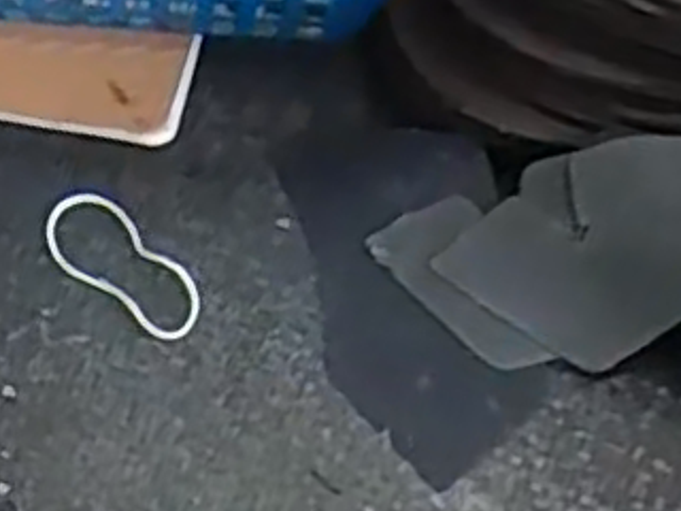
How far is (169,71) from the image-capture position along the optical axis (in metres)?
0.444

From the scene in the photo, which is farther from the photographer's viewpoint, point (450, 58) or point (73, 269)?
point (450, 58)

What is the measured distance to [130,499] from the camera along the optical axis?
1.157 ft

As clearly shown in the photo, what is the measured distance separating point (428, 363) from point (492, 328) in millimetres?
23

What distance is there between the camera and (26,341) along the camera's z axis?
0.379 meters

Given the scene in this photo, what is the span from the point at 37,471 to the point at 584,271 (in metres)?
0.174

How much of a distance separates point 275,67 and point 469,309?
0.380ft

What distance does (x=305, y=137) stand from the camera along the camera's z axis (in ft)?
1.450

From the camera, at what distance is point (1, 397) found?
1.196 ft

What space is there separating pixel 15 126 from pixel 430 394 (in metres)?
0.168

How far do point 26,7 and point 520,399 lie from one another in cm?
20.6

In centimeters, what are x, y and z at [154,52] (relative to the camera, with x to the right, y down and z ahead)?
(-6.6, -7.2, 44.8)

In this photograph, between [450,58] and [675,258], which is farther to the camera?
[450,58]

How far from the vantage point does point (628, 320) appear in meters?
0.395

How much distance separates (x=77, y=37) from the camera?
0.444 m

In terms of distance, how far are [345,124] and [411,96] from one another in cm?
2.4

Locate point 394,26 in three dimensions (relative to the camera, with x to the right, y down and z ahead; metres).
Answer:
(0.018, -0.078, 0.444)

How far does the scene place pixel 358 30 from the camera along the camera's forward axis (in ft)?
1.482

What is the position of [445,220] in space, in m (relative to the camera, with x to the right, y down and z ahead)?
(0.032, -0.011, 0.418)

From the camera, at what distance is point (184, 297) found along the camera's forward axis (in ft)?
1.288
